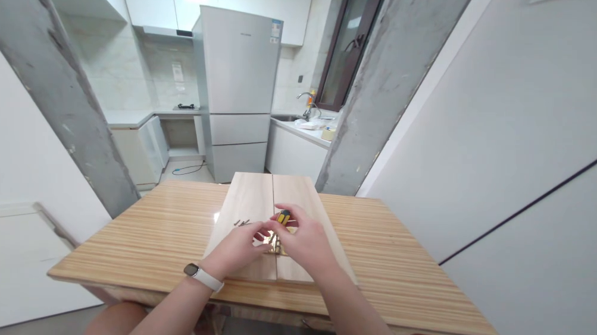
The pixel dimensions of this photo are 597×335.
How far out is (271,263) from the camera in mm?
399

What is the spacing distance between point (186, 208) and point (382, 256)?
0.576 meters

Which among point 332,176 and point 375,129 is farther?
point 332,176

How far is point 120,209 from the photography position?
467 mm

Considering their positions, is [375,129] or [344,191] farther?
[344,191]

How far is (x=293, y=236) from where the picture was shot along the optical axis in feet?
0.982

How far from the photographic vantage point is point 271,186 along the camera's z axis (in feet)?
2.375

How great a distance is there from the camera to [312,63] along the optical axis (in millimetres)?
2149

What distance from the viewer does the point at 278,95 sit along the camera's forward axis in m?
3.039

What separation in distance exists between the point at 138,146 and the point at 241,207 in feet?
4.456

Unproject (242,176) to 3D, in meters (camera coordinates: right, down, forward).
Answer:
(-0.242, 0.051, 0.773)

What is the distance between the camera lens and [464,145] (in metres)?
0.736

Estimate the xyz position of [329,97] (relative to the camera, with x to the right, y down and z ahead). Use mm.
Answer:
(306, -998, 2218)

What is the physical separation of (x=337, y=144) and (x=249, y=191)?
529 millimetres

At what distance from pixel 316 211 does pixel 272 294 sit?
12.91 inches

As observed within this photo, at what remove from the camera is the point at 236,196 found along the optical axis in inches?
24.01

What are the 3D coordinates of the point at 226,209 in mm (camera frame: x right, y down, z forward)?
(-223, 175, 541)

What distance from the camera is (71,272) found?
11.18 inches

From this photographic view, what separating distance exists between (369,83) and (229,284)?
0.929 metres

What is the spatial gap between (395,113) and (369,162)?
0.791ft
